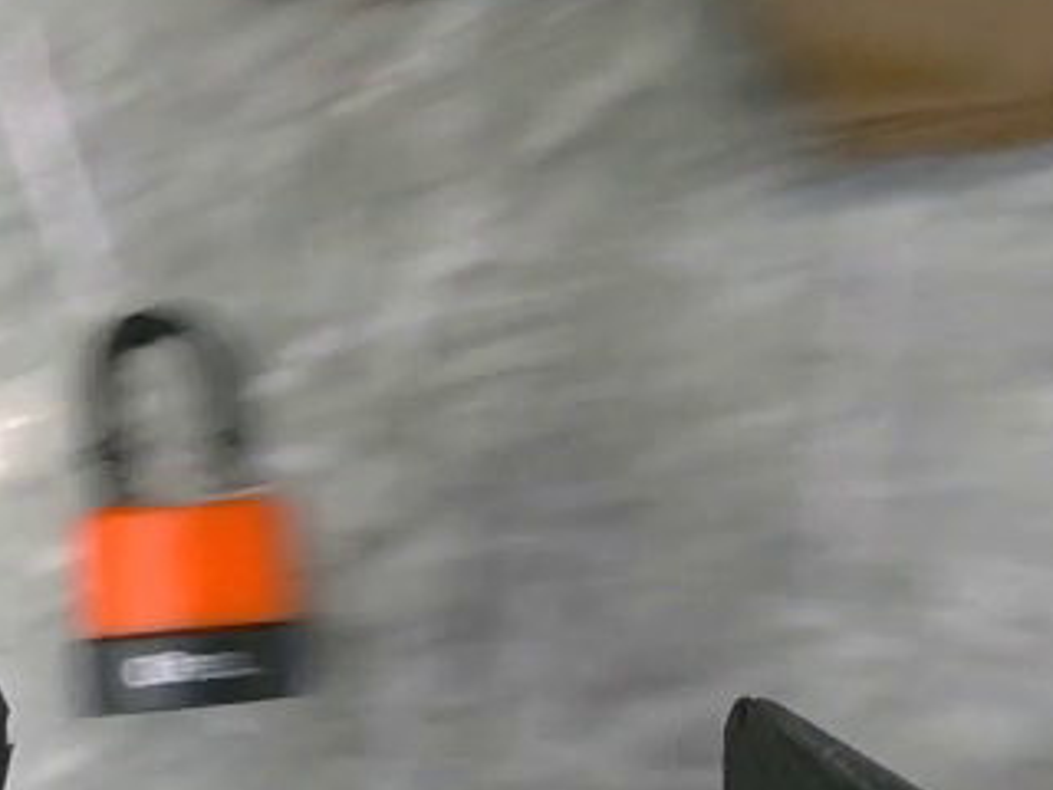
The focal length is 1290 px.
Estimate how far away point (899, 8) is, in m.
0.253
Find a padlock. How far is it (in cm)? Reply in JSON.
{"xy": [189, 600], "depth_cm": 26.2}
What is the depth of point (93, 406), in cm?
27.8
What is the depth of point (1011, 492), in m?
0.319
